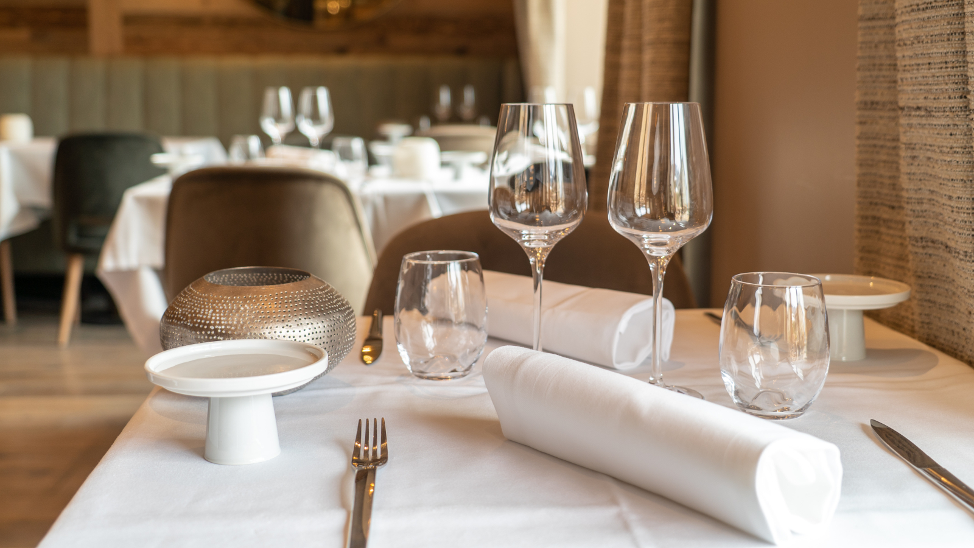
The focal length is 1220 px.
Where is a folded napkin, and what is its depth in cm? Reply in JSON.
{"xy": [667, 442], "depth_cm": 76.1}
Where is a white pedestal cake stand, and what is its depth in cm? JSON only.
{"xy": [238, 390], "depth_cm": 81.6}
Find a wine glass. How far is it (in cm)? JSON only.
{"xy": [662, 193], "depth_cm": 92.5}
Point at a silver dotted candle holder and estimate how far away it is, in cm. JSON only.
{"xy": [262, 311], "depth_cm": 97.0}
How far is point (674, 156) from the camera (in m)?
0.917
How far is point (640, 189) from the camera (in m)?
0.928
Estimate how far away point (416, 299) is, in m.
1.005
